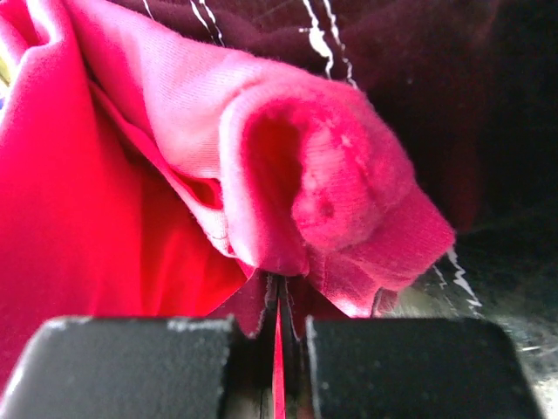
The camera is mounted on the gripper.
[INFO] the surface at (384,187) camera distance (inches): 2.5
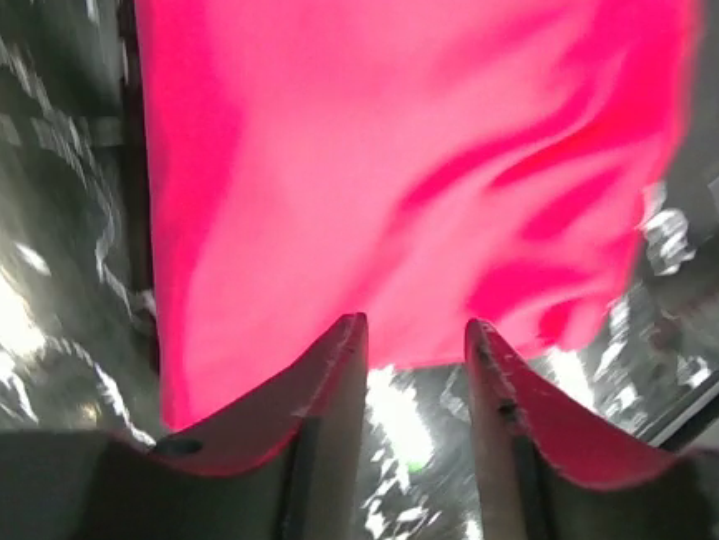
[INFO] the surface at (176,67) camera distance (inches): 7.4
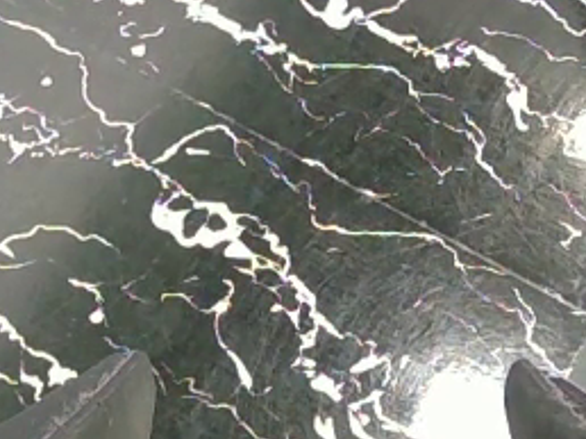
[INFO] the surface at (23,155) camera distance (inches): 17.4
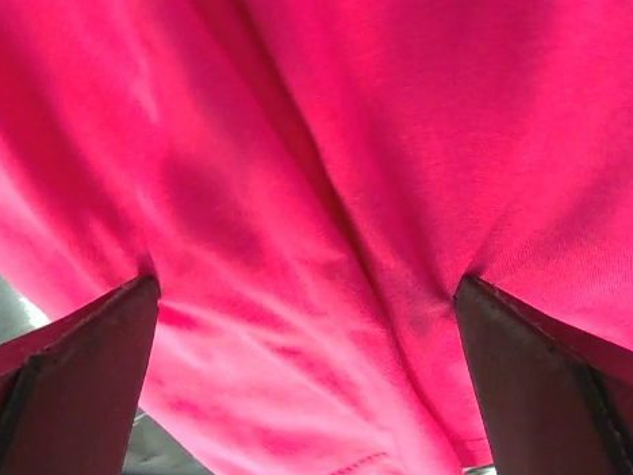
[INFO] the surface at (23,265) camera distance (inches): 5.8
